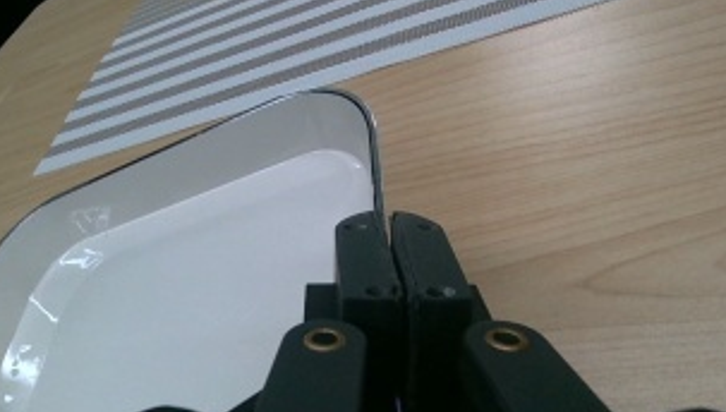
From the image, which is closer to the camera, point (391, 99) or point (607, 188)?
point (607, 188)

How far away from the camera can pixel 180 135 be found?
0.263m

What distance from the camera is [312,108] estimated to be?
0.610 ft

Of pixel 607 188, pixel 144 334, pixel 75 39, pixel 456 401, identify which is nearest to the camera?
pixel 456 401

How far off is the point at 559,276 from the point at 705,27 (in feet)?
0.364

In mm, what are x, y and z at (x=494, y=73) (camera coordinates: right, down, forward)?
(51, -52, 208)

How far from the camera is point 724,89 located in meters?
0.164

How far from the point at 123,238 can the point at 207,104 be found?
0.095m

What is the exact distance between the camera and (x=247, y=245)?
184 millimetres

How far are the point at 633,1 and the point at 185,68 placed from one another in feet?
0.771

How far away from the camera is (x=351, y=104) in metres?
0.171

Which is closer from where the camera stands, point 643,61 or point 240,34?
point 643,61

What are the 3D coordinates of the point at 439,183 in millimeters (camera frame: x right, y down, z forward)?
(26, -8, 179)

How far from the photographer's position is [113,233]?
0.210 metres

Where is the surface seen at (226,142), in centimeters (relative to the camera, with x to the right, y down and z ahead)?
(-5.2, -2.4, 19.7)

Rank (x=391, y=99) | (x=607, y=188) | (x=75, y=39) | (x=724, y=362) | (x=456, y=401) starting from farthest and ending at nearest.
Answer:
(x=75, y=39), (x=391, y=99), (x=607, y=188), (x=724, y=362), (x=456, y=401)

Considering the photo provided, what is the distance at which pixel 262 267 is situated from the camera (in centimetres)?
17.6

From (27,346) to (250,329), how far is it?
9.6 centimetres

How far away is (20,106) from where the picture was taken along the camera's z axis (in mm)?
380

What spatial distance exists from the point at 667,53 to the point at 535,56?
0.144 feet

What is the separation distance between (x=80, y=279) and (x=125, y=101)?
0.477 feet

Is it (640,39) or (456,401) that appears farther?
(640,39)

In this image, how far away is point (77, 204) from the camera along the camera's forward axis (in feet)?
0.671
